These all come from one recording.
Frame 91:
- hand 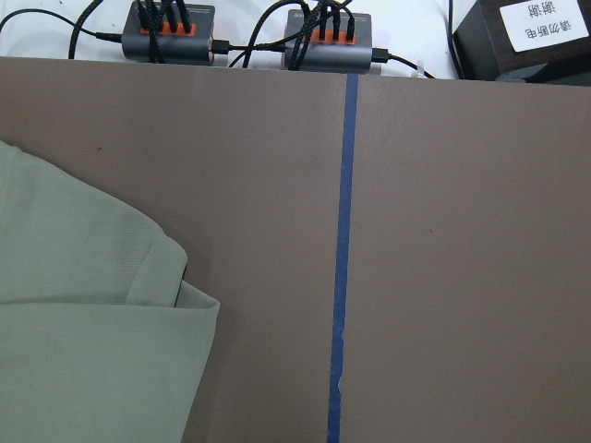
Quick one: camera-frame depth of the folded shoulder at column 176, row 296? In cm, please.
34.6 centimeters

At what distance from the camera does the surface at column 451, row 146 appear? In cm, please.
37.3 centimeters

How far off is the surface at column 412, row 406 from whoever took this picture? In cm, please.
34.9 centimeters

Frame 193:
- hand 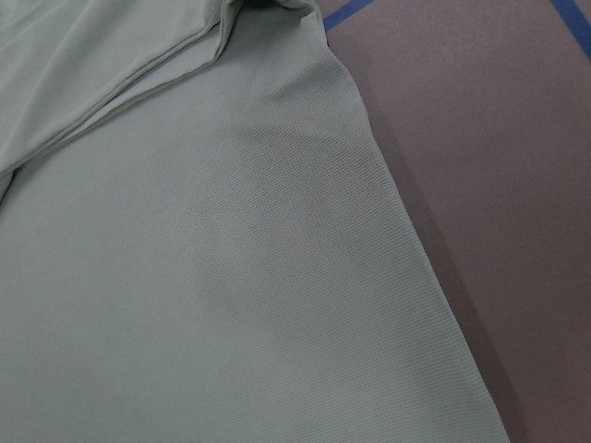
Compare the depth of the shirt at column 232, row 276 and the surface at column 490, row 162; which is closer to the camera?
the surface at column 490, row 162

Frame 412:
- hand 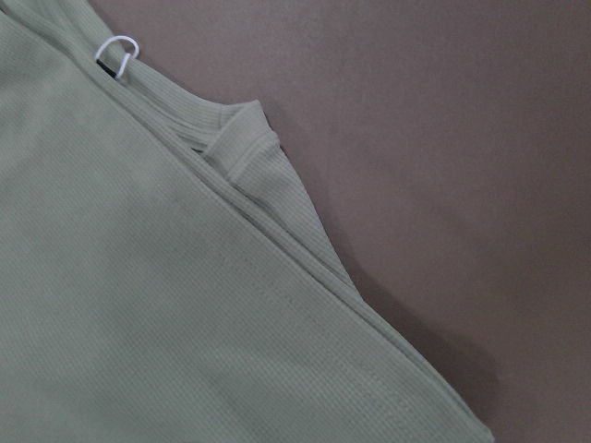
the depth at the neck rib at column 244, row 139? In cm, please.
19.8 centimeters

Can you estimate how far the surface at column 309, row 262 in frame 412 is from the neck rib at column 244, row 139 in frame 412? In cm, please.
6.5 centimeters

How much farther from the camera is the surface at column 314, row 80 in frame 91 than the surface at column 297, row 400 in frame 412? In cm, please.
19.5 centimeters

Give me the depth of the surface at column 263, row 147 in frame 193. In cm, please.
31.8 centimeters

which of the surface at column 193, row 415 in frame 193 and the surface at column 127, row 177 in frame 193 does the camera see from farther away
the surface at column 127, row 177 in frame 193

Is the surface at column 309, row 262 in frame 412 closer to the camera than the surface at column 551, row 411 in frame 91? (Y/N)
Y

